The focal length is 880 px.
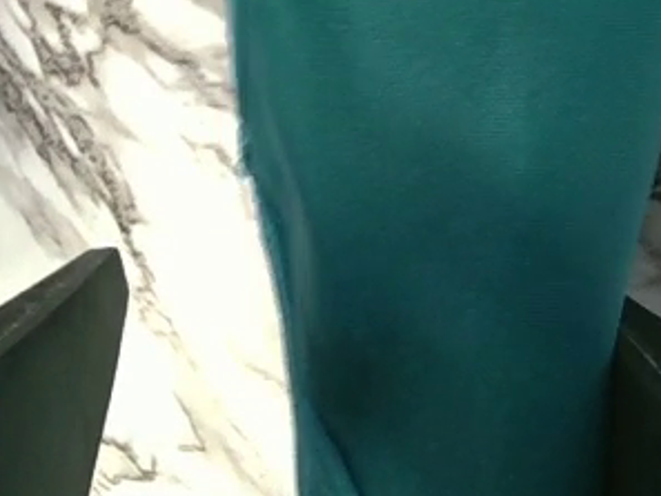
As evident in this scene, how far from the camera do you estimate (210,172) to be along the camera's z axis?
19.3 cm

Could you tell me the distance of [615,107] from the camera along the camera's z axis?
111mm

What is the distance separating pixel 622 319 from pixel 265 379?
0.371ft

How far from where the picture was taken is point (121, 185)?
0.213 meters

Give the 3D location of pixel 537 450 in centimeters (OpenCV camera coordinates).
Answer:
(2.8, 2.7, 11.9)

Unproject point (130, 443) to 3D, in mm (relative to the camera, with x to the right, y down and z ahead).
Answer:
(-56, 54, 254)

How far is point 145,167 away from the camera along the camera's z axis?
0.205 metres

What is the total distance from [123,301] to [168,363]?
0.079 metres

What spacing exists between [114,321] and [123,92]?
0.071 meters

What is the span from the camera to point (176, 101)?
0.191 meters

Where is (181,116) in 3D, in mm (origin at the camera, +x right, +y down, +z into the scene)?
(-33, -29, 192)

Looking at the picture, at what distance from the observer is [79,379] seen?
0.427 ft

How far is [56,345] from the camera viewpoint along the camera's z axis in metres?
0.120

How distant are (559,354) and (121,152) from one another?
0.127 metres

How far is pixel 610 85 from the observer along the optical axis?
11.0 cm

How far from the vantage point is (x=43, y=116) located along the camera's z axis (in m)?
0.221

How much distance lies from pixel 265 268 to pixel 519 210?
0.090 meters
